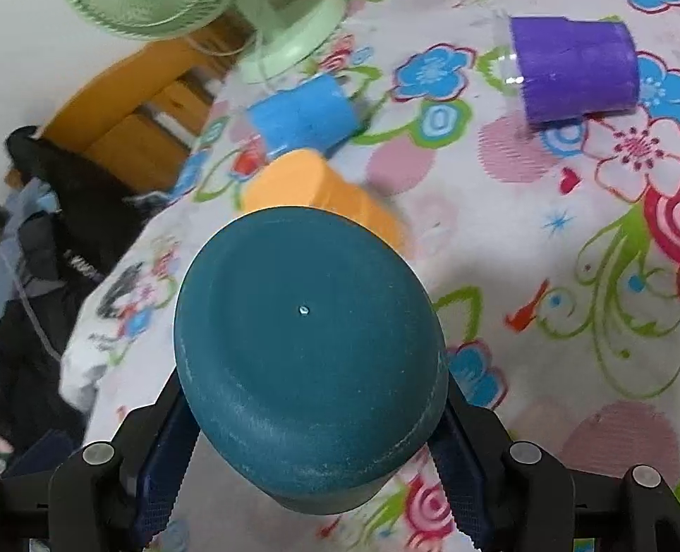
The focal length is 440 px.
(1) For this image, is the spot at pixel (18, 49) less than 20 in away from the camera? Reply YES or NO.
Solution: NO
(2) In the actual world, the spot at pixel (18, 49) is how far from the spot at pixel (140, 153)? Roughly is fine.
Solution: From the spot at pixel (18, 49) to the spot at pixel (140, 153) it is 15 in.
(3) Estimate depth: the spot at pixel (556, 180). Roughly is fine.
Solution: Measured from the camera, the spot at pixel (556, 180) is 9 in away.
